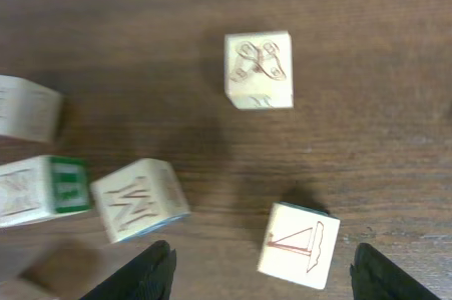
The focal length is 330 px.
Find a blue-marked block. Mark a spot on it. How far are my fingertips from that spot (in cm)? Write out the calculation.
Where the fingertips would meet: at (260, 259), depth: about 9.5 cm
Blue-marked block: at (139, 199), depth: about 15.1 cm
Forward = object depth - fingertip depth = 15.1 - 9.5 = 5.6 cm
Right of the fingertips: about -5.6 cm
Down from the fingertips: about -0.7 cm
Distance = sqrt(forward^2 + right^2 + down^2) = sqrt(5.6^2 + (-5.6)^2 + (-0.7)^2) = 8.0 cm
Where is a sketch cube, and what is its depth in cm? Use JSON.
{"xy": [300, 244], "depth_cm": 14.1}
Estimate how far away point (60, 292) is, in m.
0.178
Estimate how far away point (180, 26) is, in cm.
19.6
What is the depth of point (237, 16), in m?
0.194
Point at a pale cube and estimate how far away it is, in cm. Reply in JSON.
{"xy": [259, 69], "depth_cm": 15.4}
